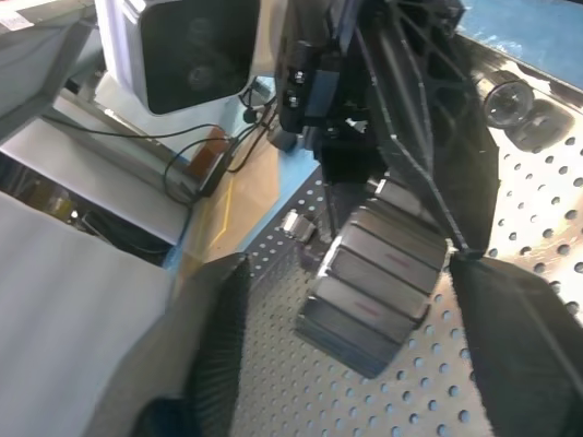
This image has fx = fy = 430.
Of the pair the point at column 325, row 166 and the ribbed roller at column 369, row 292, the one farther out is the point at column 325, row 166.
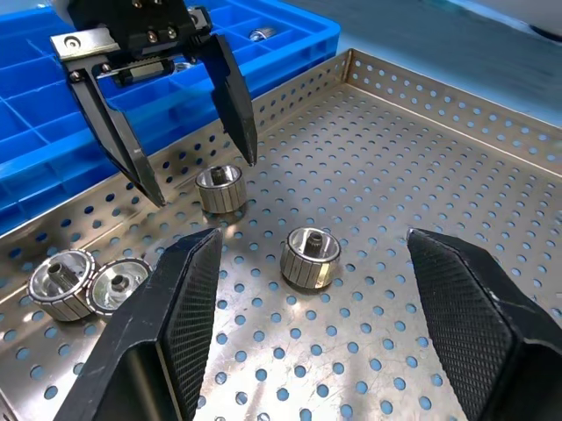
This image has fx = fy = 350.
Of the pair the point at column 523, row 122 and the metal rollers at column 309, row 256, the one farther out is the point at column 523, row 122.
